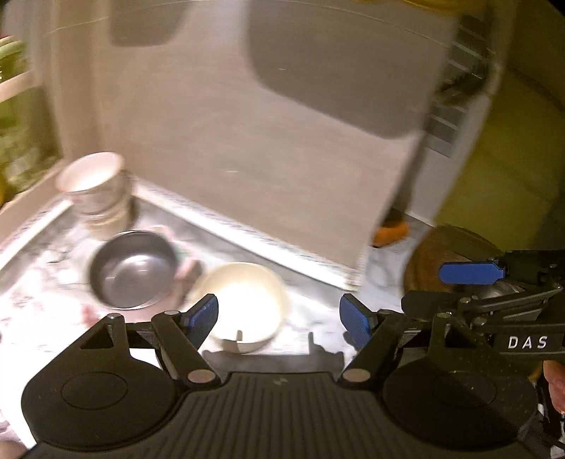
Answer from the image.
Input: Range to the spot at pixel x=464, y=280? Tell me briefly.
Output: The spot at pixel x=464, y=280 is at a depth of 7.5in.
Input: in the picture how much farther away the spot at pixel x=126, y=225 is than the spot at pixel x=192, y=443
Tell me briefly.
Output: Relative to the spot at pixel x=192, y=443, the spot at pixel x=126, y=225 is further back by 14.7in.
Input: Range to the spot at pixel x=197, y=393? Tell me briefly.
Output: The spot at pixel x=197, y=393 sits 2.0in from the camera.
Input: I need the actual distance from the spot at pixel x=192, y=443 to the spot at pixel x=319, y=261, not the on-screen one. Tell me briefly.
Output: As the crow flies, the spot at pixel x=192, y=443 to the spot at pixel x=319, y=261 is 12.7in.
